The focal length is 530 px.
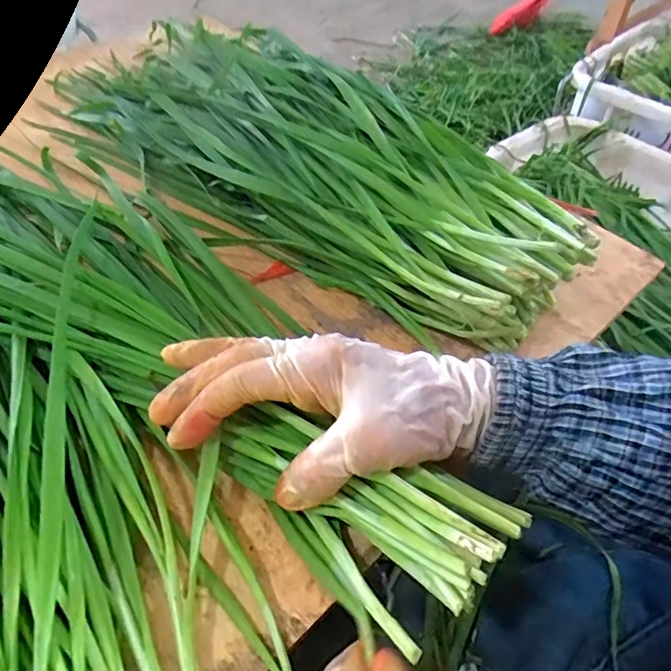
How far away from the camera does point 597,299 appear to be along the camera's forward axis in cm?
38.3

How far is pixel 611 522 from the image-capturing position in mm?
252

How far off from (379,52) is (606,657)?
6.422ft

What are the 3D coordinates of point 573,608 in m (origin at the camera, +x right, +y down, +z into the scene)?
(0.132, 0.151, 0.295)

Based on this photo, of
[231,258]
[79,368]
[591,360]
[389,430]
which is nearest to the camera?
[389,430]

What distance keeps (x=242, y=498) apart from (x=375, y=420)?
0.091 m

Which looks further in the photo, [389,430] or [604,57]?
[604,57]

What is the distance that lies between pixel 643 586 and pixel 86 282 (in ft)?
1.231

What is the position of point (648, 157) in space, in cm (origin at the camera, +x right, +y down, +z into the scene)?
(49.3, -28.1, 83.7)

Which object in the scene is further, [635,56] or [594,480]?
[635,56]

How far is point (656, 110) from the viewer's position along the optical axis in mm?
926

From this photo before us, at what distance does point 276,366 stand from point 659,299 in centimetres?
61.0

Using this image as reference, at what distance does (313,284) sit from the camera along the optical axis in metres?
0.368

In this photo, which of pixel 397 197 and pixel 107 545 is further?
pixel 397 197

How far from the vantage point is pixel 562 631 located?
0.286 meters

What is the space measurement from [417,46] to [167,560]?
2152 mm

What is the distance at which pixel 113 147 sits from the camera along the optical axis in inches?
18.32

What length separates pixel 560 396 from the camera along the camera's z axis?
23.3 cm

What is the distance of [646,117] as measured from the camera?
94.8 cm

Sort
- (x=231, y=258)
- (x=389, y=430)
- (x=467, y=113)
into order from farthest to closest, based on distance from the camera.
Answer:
(x=467, y=113) > (x=231, y=258) > (x=389, y=430)

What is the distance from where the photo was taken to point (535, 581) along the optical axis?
326 mm

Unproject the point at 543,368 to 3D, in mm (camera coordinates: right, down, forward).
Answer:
(95, 15, 242)
